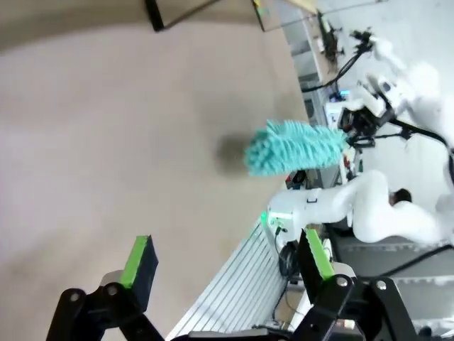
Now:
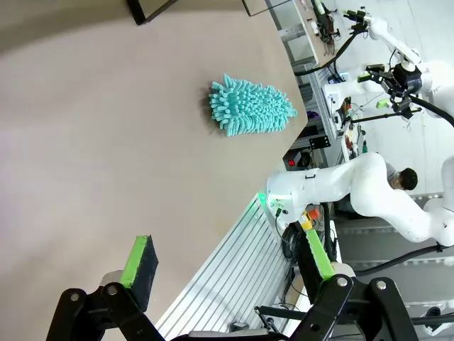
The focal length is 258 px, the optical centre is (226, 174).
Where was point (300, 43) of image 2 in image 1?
[304, 59]
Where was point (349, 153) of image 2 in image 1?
[346, 172]
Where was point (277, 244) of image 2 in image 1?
[274, 261]
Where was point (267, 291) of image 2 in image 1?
[262, 309]
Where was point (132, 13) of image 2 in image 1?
[150, 18]
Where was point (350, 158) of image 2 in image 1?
[348, 176]
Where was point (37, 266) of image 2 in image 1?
[39, 286]
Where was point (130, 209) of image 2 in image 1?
[139, 229]
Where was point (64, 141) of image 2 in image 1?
[74, 153]
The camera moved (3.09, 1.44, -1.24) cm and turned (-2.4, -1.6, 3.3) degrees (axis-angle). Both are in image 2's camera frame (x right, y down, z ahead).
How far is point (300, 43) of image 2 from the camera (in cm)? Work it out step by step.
Same point in image 1: (304, 59)
Lens distortion: too large to triangulate
Depth by eye ≈ 293.7 cm
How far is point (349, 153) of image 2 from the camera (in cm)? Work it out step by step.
Same point in image 1: (346, 172)
Lens distortion: too large to triangulate
Depth by eye ≈ 185.0 cm
